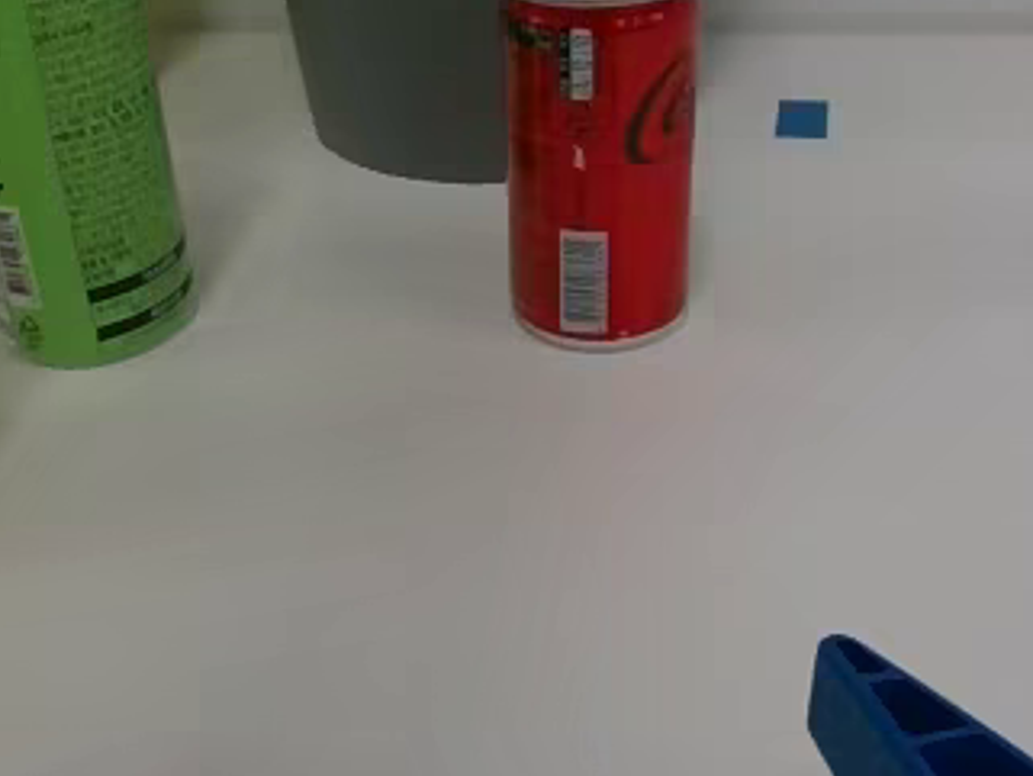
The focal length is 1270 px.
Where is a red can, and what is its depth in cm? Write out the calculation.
Position in the image: (603, 66)
Endpoints: (511, 139), (691, 147)
Size in the image = √((691 − 511)² + (147 − 139)²) = 180 px
True size ≈ 4.8 cm
Distance from the camera = focal length × true size / size in the image = 1270 × 4.8 / 180 = 33.9 cm
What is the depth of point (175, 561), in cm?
30.4
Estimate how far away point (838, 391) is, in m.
0.34
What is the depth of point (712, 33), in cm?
57.8
